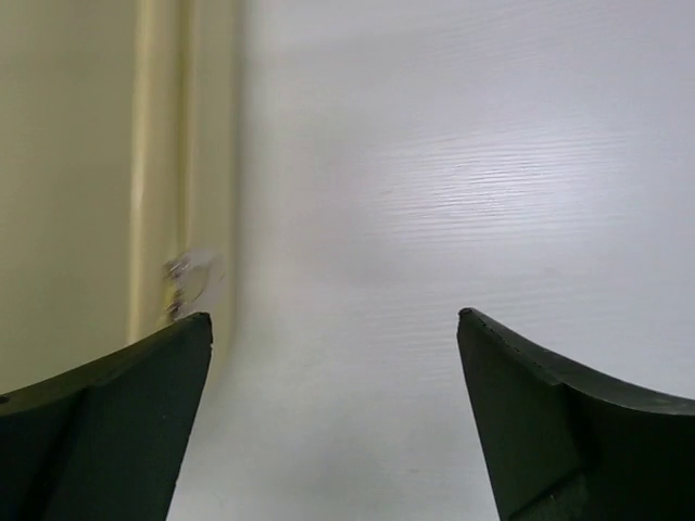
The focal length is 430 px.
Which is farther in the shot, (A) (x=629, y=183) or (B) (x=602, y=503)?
(A) (x=629, y=183)

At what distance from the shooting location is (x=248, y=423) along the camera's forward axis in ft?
1.004

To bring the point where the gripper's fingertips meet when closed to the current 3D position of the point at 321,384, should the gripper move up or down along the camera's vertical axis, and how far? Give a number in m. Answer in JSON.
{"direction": "down", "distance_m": 0.065}

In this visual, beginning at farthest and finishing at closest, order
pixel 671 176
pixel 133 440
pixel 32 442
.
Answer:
pixel 671 176 → pixel 133 440 → pixel 32 442

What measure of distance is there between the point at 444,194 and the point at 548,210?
0.069 meters

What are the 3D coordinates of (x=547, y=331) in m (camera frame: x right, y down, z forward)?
(0.127, 0.044, 0.275)

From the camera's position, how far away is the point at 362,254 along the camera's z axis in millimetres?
303

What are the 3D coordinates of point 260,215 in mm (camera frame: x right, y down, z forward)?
(-67, -36, 319)

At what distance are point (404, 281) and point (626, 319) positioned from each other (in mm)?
141

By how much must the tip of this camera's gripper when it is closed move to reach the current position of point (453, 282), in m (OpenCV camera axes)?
(0.075, -0.006, 0.139)

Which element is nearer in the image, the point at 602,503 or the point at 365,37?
the point at 602,503

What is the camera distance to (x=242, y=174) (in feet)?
1.064

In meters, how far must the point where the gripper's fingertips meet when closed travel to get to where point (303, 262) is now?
0.165

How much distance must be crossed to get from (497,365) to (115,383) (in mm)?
89

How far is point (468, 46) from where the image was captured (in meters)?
0.302

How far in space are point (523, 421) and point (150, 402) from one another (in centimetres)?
8.7

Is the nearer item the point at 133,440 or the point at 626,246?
the point at 133,440

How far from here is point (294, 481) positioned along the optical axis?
296mm

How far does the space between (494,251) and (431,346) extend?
0.250ft

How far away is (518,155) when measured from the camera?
0.289 m

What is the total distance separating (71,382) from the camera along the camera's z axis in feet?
0.282

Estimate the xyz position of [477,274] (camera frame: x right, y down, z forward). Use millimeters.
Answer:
(85, 7, 286)

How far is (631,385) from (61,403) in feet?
0.338

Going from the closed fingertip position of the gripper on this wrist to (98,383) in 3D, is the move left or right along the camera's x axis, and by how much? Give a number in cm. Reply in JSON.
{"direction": "left", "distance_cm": 4.5}

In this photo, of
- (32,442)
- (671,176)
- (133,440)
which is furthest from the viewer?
(671,176)

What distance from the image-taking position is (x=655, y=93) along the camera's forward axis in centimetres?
27.7

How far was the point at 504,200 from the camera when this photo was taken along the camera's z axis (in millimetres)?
287
